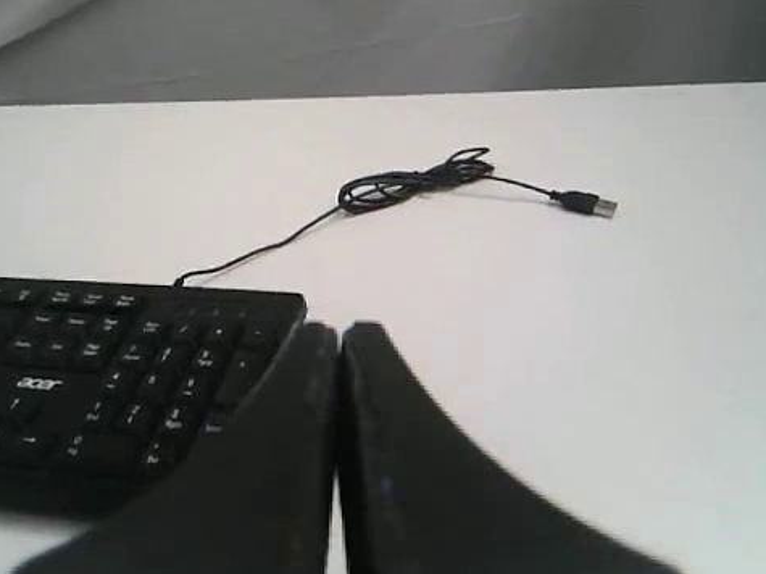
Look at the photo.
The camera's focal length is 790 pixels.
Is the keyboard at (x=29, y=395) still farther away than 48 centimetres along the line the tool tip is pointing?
No
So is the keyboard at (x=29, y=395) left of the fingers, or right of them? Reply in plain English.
Relative to the gripper, the keyboard at (x=29, y=395) is on the left.
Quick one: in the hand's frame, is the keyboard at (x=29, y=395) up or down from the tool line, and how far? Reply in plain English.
In the gripper frame, the vertical correction needed to align with the keyboard at (x=29, y=395) is 12.9 centimetres down.
